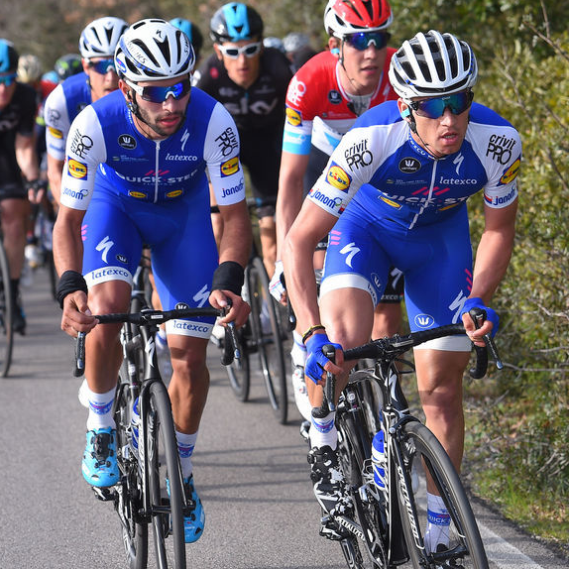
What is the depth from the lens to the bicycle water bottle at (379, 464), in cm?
784.4
